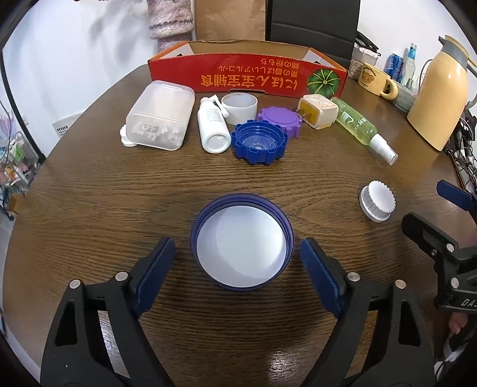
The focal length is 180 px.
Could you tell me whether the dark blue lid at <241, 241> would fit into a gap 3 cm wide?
No.
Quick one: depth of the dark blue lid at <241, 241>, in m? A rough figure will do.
0.12 m.
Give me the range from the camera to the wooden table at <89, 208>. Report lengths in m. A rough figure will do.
0.14 m.
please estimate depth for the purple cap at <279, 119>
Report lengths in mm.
191 mm.
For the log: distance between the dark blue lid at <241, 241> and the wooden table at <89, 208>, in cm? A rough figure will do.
15 cm.
